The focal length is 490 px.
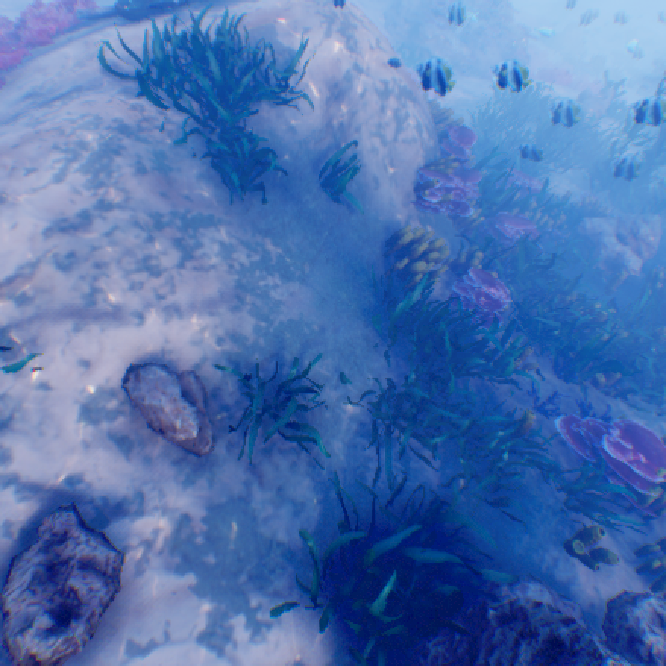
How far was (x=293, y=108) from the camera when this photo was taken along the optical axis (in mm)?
8493

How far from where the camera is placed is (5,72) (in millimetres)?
9245

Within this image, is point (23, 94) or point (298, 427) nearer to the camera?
point (298, 427)

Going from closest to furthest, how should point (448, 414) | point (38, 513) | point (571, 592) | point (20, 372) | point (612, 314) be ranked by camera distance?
point (38, 513)
point (20, 372)
point (571, 592)
point (448, 414)
point (612, 314)

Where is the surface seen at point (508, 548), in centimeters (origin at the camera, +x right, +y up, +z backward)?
(230, -280, -657)

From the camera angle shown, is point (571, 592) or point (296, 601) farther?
point (571, 592)

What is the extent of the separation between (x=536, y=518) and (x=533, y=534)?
0.90 feet

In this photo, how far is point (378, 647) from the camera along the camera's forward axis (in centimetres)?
486

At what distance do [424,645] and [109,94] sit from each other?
8.63 m

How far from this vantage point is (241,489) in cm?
598

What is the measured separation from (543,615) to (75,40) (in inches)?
482

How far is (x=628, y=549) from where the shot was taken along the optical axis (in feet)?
23.1

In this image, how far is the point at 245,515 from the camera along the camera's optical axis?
5811 millimetres

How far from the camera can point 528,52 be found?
28.5 m

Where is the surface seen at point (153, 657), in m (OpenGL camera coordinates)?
(-1.62, -2.91, -4.51)

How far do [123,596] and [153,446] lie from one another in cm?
155

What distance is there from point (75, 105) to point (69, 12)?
585 cm

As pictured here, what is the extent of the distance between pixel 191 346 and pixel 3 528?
2.67 meters

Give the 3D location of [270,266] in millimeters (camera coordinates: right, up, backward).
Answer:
(-972, 1061, -7499)

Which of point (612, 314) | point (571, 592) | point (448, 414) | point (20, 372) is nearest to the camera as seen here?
point (20, 372)

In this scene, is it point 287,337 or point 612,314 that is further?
point 612,314

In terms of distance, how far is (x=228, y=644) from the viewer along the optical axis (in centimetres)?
485

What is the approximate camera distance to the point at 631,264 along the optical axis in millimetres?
11729
